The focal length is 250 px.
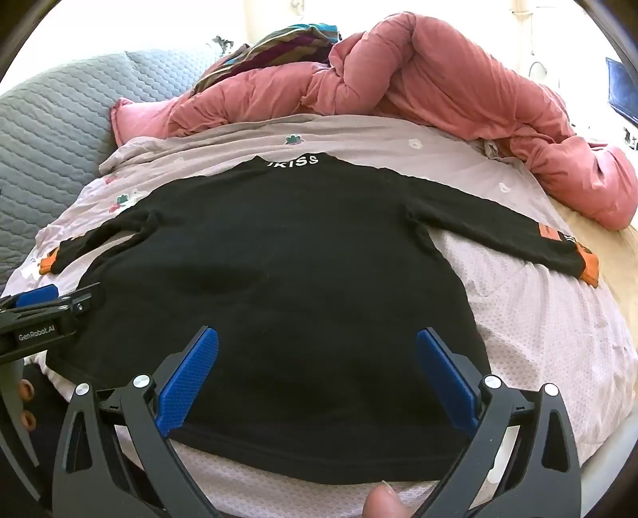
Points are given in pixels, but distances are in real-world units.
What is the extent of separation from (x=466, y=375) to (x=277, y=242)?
0.741 ft

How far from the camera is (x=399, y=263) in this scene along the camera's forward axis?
0.227 meters

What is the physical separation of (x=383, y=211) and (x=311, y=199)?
0.101 metres

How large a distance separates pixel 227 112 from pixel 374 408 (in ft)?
2.432

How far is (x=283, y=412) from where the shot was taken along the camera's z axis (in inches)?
5.18

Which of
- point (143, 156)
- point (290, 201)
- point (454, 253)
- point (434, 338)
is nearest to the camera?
point (434, 338)

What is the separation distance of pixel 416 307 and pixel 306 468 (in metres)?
0.142

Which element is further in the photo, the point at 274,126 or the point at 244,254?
the point at 274,126

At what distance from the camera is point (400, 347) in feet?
0.512

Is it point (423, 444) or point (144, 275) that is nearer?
point (423, 444)

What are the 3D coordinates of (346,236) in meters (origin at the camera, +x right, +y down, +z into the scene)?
(0.033, -0.028, 0.267)

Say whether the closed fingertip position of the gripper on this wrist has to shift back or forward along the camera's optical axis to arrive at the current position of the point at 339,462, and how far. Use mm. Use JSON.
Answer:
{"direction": "back", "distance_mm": 23}

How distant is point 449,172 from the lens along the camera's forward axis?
39.9cm

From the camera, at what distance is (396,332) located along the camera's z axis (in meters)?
0.165

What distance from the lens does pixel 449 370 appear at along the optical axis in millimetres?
76

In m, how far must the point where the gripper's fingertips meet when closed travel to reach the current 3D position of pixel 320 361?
0.039

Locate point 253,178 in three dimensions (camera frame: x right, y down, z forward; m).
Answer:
(-0.111, -0.145, 0.400)

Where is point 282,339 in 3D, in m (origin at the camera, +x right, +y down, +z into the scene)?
(-0.025, 0.055, 0.167)

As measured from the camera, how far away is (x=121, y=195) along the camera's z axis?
428 mm

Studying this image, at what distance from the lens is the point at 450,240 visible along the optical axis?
255mm

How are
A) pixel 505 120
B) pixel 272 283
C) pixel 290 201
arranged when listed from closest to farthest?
1. pixel 272 283
2. pixel 290 201
3. pixel 505 120

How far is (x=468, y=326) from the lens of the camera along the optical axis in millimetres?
159

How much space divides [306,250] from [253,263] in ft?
0.184

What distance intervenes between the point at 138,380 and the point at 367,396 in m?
0.127

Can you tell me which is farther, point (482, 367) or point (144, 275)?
point (144, 275)

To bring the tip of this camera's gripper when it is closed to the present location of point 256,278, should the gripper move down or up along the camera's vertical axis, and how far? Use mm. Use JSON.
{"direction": "up", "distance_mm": 22}

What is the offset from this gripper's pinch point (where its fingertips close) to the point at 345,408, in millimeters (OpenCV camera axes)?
(17, 54, 2)
